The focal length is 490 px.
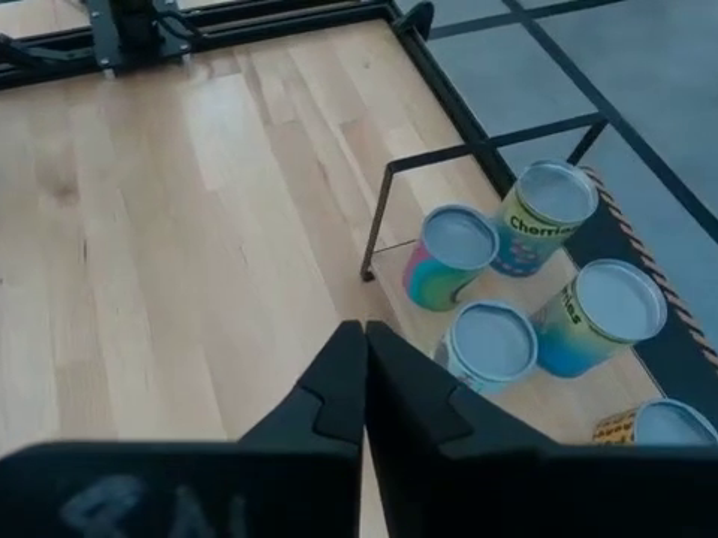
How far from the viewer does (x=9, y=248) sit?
49.5cm

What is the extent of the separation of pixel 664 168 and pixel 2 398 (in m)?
2.074

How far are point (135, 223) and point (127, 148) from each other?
0.378ft

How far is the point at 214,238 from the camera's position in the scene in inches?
20.97

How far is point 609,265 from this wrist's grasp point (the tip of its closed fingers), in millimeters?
354

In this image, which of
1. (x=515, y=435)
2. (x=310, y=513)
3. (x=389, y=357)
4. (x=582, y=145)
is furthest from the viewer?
(x=582, y=145)

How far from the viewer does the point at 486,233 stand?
424 mm

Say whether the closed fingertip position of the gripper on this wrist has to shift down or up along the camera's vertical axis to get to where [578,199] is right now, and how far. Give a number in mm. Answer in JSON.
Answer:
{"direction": "up", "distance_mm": 77}

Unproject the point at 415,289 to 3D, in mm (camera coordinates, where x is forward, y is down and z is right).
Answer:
(459, 19, 51)

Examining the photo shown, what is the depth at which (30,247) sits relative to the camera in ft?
1.638

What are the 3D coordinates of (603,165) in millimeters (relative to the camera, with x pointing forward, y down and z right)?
(1824, -373, 871)

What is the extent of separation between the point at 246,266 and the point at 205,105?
0.254m

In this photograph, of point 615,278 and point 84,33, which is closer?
point 615,278

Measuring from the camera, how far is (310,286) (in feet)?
1.699

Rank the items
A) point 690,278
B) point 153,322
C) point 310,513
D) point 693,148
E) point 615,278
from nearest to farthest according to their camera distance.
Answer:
point 310,513
point 615,278
point 153,322
point 690,278
point 693,148

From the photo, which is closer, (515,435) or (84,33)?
(515,435)

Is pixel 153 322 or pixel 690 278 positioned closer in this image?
pixel 153 322

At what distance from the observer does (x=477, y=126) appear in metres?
0.640

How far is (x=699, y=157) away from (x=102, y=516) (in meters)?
2.286

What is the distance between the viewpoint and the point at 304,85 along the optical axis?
0.666m

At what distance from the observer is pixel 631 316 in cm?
38.5

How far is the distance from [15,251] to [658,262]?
1752 mm

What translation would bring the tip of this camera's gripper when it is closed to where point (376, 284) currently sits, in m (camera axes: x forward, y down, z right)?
(0.418, -0.001, 0.018)

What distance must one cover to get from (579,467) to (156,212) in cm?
56.8

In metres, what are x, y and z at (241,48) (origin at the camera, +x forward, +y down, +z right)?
(0.689, -0.322, -0.172)

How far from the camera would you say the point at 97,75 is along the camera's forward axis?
0.633 m

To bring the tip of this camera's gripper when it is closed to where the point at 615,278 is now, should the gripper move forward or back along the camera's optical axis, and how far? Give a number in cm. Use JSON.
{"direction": "forward", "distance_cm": 29.0}
